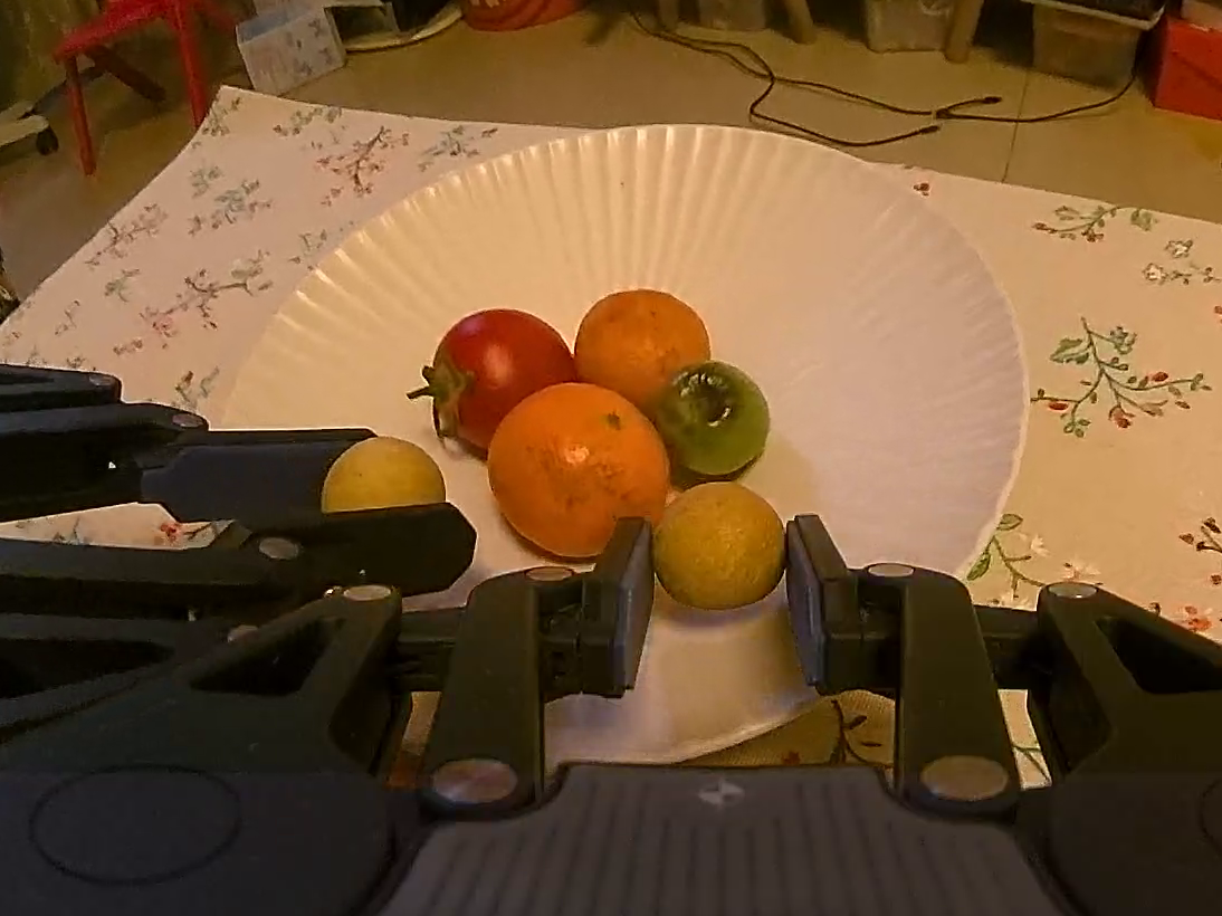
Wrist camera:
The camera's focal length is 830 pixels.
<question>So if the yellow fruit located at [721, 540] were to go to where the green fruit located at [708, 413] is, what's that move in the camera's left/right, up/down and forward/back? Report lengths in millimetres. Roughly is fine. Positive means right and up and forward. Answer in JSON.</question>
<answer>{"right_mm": -3, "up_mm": 17, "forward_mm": 55}</answer>
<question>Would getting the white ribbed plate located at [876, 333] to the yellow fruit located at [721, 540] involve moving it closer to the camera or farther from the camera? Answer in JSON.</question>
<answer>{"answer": "closer"}</answer>
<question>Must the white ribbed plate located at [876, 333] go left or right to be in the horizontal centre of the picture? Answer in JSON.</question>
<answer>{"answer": "left"}</answer>
